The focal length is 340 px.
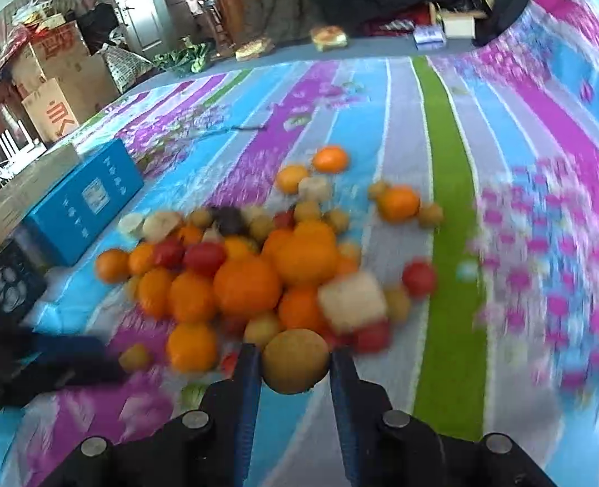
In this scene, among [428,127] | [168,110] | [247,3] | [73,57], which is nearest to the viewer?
[428,127]

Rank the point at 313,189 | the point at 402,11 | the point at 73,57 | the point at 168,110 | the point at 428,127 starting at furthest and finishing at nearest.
the point at 73,57, the point at 402,11, the point at 168,110, the point at 428,127, the point at 313,189

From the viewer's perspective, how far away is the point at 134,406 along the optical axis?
20.4cm

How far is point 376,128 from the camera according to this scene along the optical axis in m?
0.438

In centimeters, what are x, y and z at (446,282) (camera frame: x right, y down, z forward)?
(10.8, 2.7, 23.5)

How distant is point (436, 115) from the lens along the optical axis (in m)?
0.441

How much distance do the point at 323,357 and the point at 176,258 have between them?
18.9 cm

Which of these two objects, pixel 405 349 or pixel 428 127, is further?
pixel 428 127

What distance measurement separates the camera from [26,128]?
1.299 metres

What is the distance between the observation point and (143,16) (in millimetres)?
1875

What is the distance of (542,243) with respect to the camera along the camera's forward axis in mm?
235

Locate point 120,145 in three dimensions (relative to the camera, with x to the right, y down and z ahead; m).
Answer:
(-0.247, -0.140, 0.415)

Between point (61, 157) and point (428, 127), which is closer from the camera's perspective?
point (61, 157)

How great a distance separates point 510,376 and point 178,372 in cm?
22.4

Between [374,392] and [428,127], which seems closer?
[374,392]

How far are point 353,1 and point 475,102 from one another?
1.057 metres

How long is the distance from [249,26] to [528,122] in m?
1.756

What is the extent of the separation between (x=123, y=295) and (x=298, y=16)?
1749mm

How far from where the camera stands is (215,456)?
0.065 meters

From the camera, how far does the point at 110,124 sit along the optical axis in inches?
31.73

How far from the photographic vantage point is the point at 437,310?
0.220m

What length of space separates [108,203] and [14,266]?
15.4cm

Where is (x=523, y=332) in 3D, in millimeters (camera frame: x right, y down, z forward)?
(149, 56, 186)
